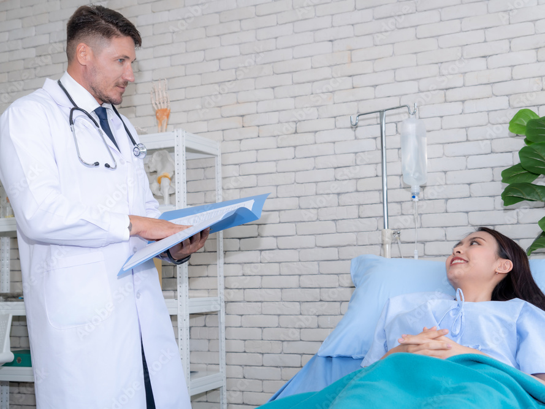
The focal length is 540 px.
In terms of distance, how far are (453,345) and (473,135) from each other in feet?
4.76

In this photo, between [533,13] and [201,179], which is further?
[201,179]

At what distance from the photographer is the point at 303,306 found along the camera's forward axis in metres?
2.94

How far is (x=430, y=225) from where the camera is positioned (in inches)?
108

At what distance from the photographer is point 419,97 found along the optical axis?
2.81m

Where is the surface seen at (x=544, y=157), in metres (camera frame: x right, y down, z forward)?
(1.11, -0.19, 2.24)

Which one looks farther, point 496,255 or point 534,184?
point 534,184

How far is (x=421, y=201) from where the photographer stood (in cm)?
277

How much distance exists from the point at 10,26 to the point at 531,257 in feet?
11.4

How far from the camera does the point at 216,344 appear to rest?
3.10 metres

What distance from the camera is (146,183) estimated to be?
1922mm

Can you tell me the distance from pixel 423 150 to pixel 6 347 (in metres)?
2.28

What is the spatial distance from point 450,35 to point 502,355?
173 centimetres

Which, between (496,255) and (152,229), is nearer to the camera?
(152,229)

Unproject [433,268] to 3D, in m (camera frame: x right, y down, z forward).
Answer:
(0.66, 0.26, 2.24)

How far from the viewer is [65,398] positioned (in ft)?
4.78

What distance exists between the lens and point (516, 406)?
114 cm

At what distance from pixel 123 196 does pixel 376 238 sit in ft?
5.03

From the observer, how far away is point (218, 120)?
319 cm

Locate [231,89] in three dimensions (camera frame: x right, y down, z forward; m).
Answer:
(-0.24, -0.67, 3.18)

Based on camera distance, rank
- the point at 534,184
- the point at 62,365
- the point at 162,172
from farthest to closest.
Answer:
the point at 162,172 > the point at 534,184 > the point at 62,365

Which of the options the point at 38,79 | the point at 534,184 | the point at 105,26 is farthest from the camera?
the point at 38,79

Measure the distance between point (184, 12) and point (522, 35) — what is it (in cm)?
189
